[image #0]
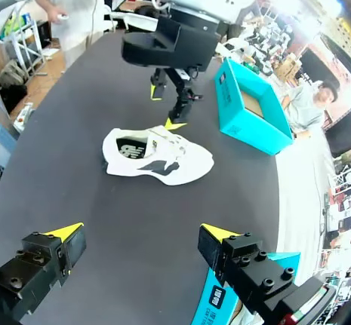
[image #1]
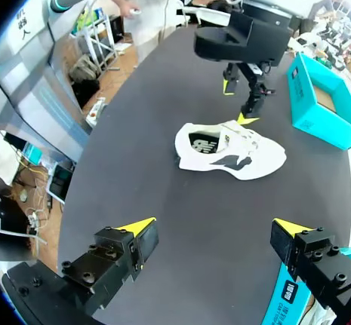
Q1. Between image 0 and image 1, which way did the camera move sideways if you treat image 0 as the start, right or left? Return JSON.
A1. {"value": "left"}

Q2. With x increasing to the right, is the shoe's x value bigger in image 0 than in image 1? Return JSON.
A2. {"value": "no"}

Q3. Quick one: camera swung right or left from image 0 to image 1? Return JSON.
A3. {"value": "left"}

